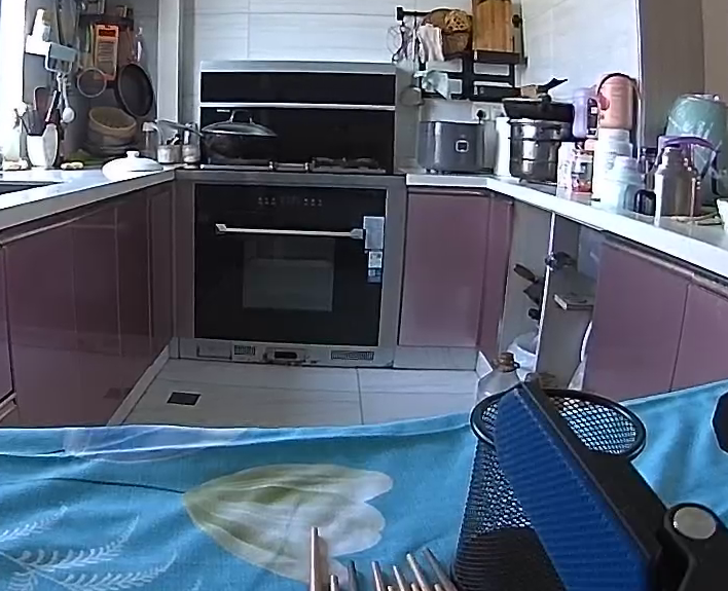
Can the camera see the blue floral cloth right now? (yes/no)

Yes.

